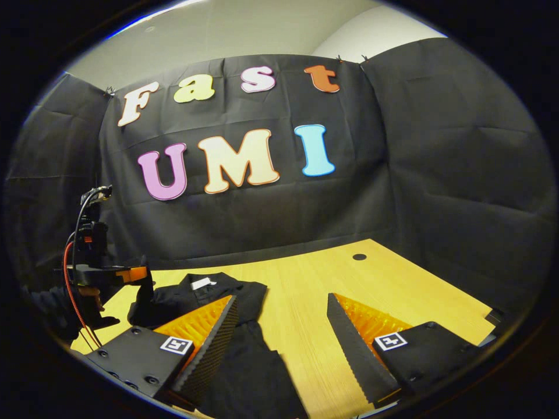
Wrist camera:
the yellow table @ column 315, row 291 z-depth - 0.474m
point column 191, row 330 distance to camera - 0.079m
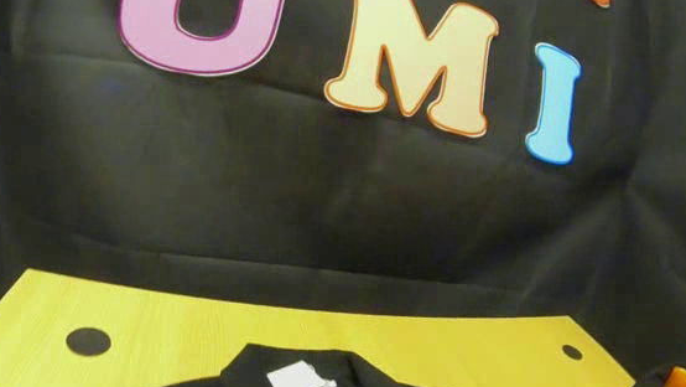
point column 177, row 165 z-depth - 0.580m
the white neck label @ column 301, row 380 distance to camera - 0.364m
